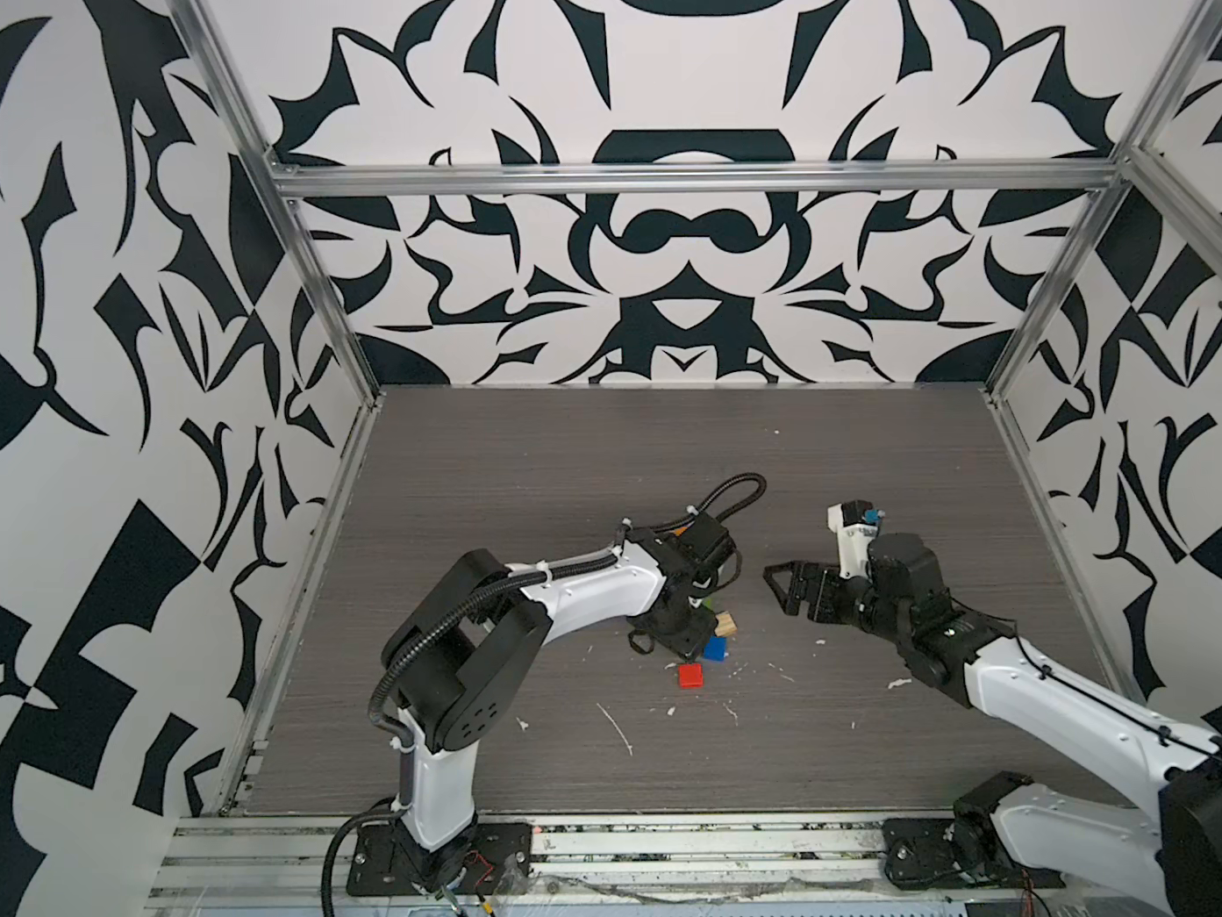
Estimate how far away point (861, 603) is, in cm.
73.5
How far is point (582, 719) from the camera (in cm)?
85.6
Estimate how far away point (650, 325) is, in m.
1.177
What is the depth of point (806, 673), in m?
0.898
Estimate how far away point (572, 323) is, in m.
1.171
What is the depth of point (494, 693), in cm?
50.7
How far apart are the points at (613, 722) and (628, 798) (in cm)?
9.0
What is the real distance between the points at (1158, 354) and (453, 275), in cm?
104.6
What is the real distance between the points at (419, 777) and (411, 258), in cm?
80.6
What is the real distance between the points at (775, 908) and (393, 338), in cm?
103.6
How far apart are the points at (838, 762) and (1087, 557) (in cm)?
53.8
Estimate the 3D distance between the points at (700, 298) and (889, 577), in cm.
63.5
